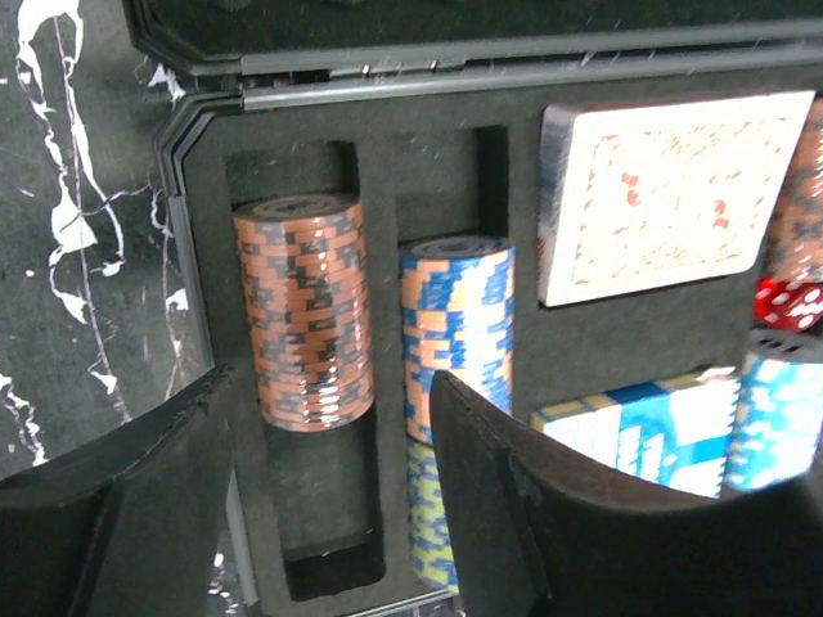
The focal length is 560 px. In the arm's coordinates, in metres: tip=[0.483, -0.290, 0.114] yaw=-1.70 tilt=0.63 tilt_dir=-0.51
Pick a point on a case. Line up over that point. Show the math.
Case: at (376, 99)
Going straight down, the gripper lands at: (314, 352)
Offset right in the image ≈ 0.022 m
Offset up in the image ≈ 0.073 m
Image right, in the arm's axes = (cos(yaw), sin(yaw)) = (cos(-1.70), sin(-1.70)) = (-0.129, -0.992)
Image up, in the arm's axes = (-sin(yaw), cos(yaw)) = (0.992, -0.129)
Move = offset right × image right + offset up × image up = 0.022 × (-0.129, -0.992) + 0.073 × (0.992, -0.129) = (0.070, -0.031) m
Target = tip + move = (0.483, -0.290) + (0.070, -0.031) = (0.553, -0.321) m
Length of the move = √(0.070² + (-0.031)²) = 0.077 m
Already lined up (within 0.02 m)? 0.077 ≥ 0.02, so no
